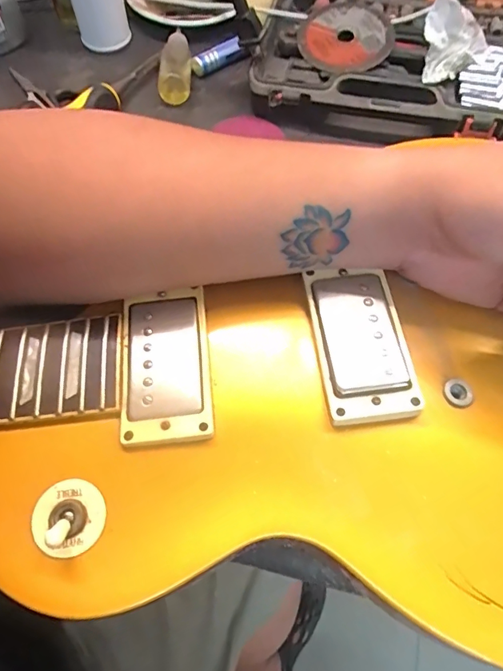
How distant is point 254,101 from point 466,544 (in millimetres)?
379

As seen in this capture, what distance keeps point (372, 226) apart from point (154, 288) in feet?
0.396

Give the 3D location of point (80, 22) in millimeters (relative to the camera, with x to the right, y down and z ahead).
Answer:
(-165, -303, 439)

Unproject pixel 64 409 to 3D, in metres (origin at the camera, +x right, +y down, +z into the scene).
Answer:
(-0.094, 0.037, 0.230)

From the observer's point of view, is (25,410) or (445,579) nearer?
(445,579)

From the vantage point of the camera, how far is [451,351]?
0.798 feet

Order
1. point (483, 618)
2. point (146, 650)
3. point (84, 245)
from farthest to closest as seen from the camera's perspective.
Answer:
point (146, 650) > point (84, 245) > point (483, 618)

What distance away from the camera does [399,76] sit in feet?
1.387

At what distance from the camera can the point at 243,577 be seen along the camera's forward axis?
439 millimetres

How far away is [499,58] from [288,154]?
0.330 metres

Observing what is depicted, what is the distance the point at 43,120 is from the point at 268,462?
0.649 feet

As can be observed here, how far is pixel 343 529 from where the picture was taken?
0.211 m

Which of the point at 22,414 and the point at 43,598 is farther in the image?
the point at 22,414

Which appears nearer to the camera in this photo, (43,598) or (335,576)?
(43,598)

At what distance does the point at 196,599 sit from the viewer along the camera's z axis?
16.34 inches

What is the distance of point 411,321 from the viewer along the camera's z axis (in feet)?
0.816

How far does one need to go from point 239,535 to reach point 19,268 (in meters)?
0.173

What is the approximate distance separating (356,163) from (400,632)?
927 millimetres

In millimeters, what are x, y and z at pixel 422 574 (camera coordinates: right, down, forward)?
(76, 106, 202)

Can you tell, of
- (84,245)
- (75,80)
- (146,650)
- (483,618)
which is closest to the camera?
(483,618)

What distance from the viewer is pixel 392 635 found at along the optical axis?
0.850 m

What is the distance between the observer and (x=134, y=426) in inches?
8.82

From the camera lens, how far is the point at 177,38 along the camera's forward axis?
44.2 cm
